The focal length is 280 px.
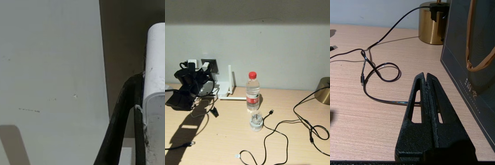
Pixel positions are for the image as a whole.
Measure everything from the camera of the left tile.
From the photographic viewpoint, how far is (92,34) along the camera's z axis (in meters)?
0.146

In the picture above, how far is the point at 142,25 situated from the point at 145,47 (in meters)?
0.010

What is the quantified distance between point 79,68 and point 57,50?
0.014 metres

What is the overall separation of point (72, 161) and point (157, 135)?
10.1 centimetres

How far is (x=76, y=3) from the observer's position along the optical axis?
0.461ft

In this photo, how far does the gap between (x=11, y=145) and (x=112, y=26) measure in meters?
0.104

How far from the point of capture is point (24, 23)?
152mm

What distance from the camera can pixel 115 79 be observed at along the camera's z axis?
0.148 metres

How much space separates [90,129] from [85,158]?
2.4 centimetres

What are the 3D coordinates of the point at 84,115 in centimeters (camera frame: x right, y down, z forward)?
(0.2, 1.9, 17.0)

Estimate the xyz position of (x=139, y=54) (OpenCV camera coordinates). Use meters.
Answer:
(0.028, -0.014, 0.138)

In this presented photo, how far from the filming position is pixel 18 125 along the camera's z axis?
18.3 cm

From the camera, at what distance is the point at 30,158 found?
0.639 ft

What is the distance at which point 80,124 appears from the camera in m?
0.173

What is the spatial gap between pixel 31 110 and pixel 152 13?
90 mm

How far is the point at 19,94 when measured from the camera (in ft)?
0.565

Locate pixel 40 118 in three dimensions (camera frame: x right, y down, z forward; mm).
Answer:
(-23, 21, 177)

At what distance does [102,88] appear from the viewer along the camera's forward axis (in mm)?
158
